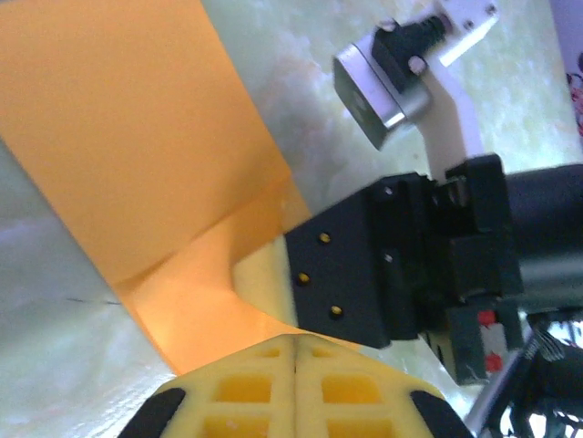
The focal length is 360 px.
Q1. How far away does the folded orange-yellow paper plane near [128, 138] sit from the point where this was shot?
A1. The camera is 143 mm from the folded orange-yellow paper plane near [128, 138].

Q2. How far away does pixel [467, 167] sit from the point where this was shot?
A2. The camera is 105 mm from pixel [467, 167].

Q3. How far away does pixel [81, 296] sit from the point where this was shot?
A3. The camera is 130 mm from pixel [81, 296].

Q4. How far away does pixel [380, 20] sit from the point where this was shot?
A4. The camera is 239 mm from pixel [380, 20].

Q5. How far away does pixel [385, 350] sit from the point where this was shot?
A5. The camera is 225 mm from pixel [385, 350].

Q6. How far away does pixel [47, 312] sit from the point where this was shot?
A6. The camera is 124 mm from pixel [47, 312].

